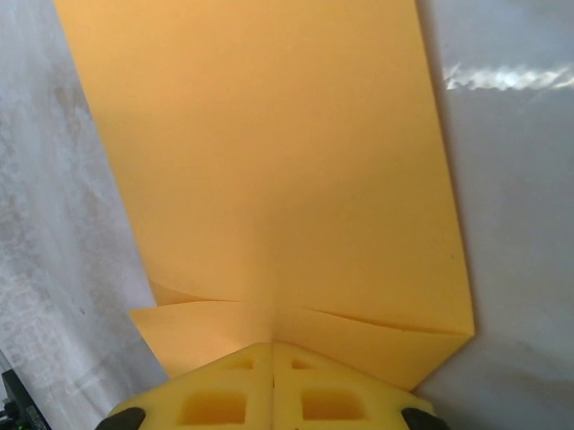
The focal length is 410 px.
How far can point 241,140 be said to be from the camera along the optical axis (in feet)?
0.277

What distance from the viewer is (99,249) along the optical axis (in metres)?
0.153

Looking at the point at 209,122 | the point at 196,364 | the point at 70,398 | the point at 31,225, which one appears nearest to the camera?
the point at 209,122

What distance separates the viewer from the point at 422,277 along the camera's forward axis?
65mm

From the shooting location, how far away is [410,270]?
0.216 ft

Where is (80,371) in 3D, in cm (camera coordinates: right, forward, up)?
(-11.2, 21.9, -8.5)

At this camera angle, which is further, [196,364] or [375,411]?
[196,364]

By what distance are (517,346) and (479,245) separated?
0.049ft

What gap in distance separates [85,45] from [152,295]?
7.9 cm

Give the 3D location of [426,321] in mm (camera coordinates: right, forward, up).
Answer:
(22, 66, -17)

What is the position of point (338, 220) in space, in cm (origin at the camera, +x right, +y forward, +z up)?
(0.9, 7.3, -0.1)

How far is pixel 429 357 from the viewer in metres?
0.067

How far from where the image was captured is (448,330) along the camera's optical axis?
0.210 ft

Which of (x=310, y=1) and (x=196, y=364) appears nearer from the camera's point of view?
(x=310, y=1)

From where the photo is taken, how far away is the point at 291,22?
0.226 feet

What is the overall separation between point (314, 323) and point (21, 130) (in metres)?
0.173

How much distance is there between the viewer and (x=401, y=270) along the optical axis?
0.067 m

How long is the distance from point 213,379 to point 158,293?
0.202 ft

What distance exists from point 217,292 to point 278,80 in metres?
0.056

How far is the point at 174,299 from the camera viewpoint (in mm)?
122

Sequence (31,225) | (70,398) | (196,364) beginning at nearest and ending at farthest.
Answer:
(196,364), (31,225), (70,398)

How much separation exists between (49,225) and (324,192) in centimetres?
16.7

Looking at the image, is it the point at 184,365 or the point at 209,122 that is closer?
the point at 209,122
